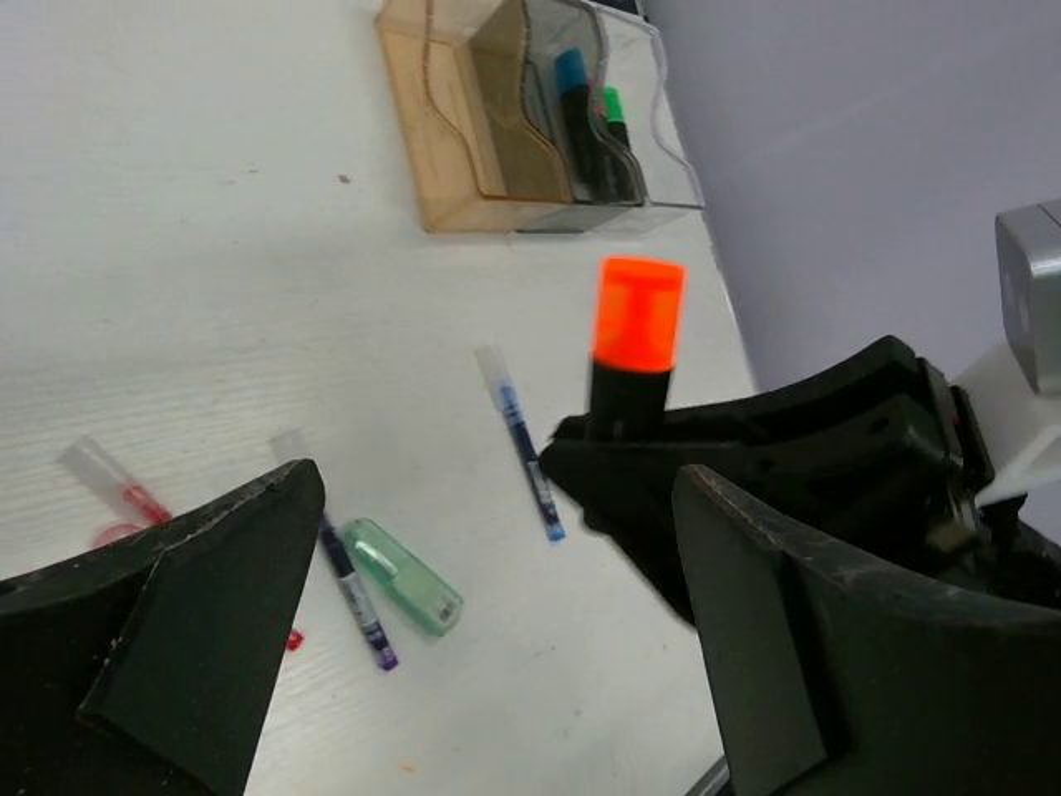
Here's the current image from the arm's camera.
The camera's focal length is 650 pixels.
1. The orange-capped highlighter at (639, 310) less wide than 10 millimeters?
no
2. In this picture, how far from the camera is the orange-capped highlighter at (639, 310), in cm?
18.6 centimeters
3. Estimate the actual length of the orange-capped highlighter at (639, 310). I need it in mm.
56 millimeters
